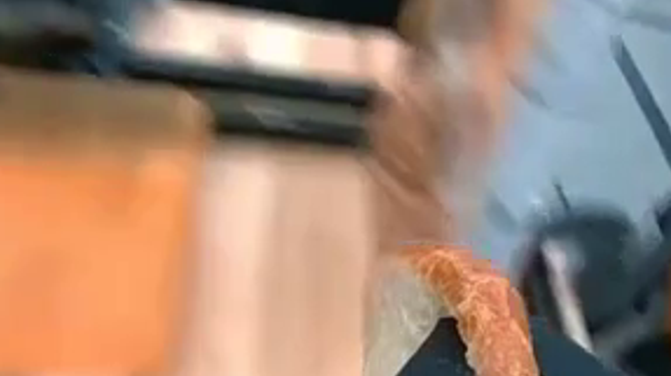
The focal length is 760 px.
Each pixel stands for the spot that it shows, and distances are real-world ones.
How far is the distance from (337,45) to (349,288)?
277mm

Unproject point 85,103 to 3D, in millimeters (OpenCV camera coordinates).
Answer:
(-161, -55, 521)

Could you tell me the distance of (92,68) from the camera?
561mm

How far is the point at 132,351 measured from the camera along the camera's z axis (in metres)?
0.429

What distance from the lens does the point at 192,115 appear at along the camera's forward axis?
1.735 ft

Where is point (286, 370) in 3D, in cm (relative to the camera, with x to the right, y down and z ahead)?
(-2.8, 10.9, 45.4)

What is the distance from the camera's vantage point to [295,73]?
2.147ft

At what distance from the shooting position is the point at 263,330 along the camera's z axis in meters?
0.473

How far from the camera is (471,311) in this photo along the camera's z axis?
9.8 cm

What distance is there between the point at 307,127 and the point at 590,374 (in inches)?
20.89

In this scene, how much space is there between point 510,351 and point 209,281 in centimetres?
42.2

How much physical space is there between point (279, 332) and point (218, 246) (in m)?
0.080

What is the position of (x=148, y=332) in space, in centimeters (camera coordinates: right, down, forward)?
(-10.6, 8.4, 44.7)

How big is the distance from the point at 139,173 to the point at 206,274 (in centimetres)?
9.7

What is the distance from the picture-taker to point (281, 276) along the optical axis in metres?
0.507

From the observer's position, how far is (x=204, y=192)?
0.552 metres

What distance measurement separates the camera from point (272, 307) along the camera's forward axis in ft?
1.601
